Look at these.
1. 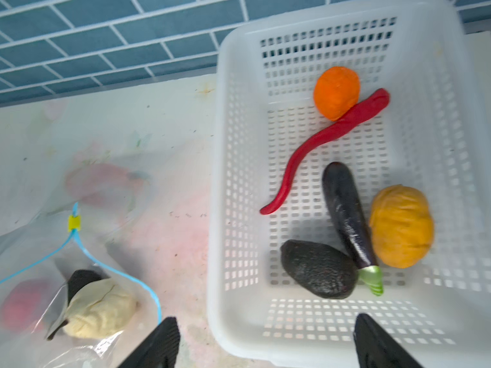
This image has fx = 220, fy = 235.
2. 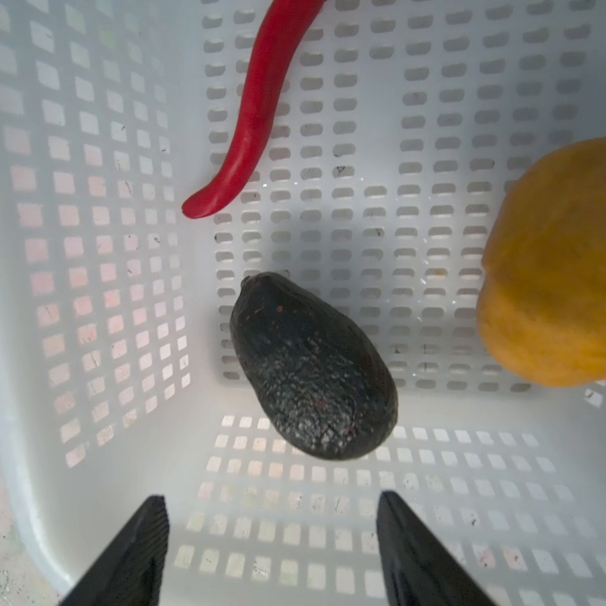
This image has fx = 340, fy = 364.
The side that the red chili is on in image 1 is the right.
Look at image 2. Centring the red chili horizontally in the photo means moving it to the right.
